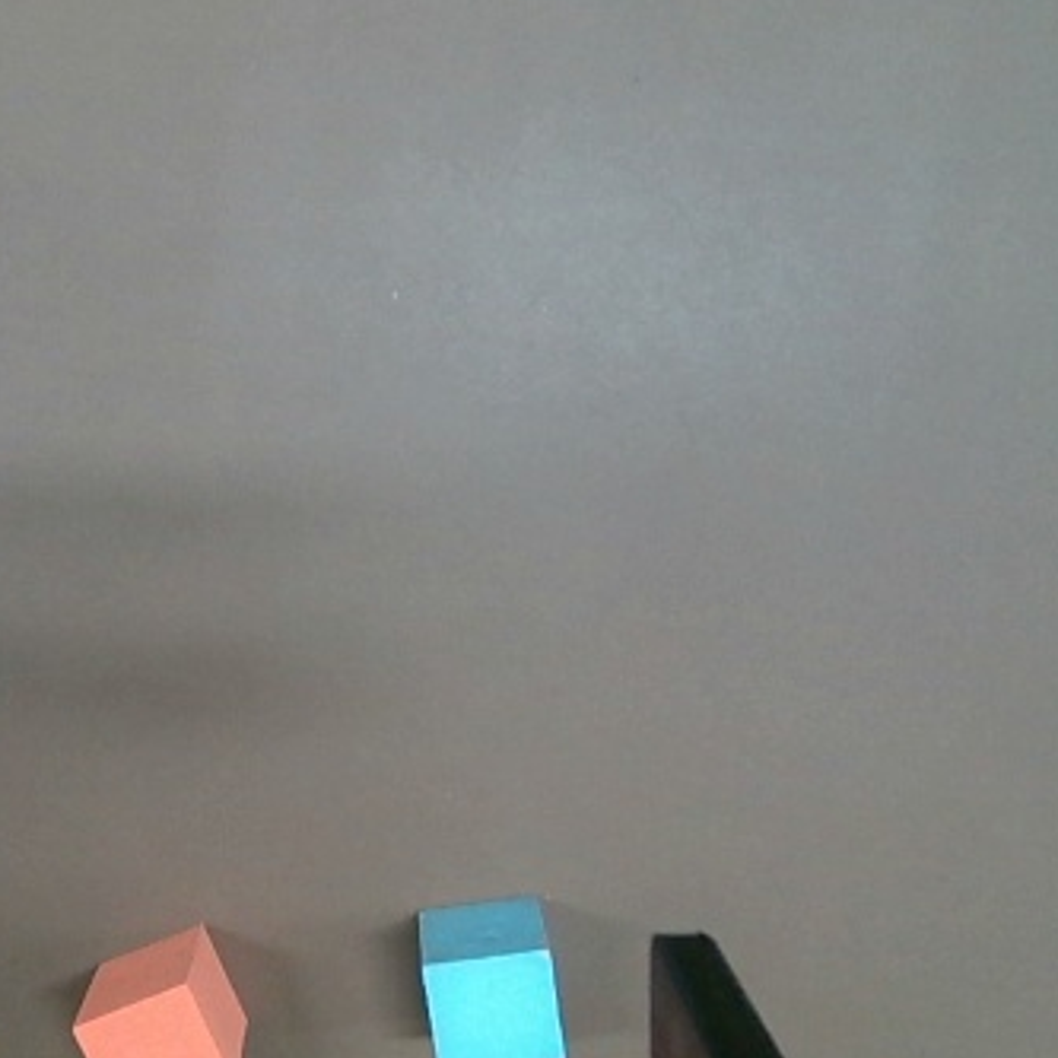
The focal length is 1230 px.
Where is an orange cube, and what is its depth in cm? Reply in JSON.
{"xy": [163, 1018], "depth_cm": 57.3}
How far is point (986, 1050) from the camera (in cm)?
63.7
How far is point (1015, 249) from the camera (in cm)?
58.6
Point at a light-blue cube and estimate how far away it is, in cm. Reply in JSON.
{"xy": [487, 964], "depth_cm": 57.4}
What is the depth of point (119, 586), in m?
0.609
